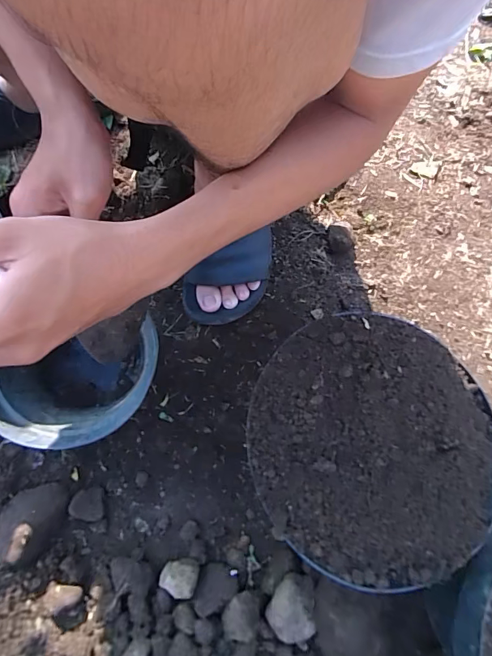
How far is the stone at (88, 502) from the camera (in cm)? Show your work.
Edges: (67, 508), (105, 508)
Actual size ≈ 4.2 cm
Size in the image = 105 - 67 = 38 px
Focal length ≈ 410 px
Distance = focal length · actual size / size in the image = 410 · 4.2 / 38 = 45.3 cm
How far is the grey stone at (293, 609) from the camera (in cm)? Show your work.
Edges: (290, 572), (290, 645)
Actual size ≈ 7.3 cm
Size in the image = 645 - 572 = 73 px
Distance = focal length · actual size / size in the image = 410 · 7.3 / 73 = 41.0 cm
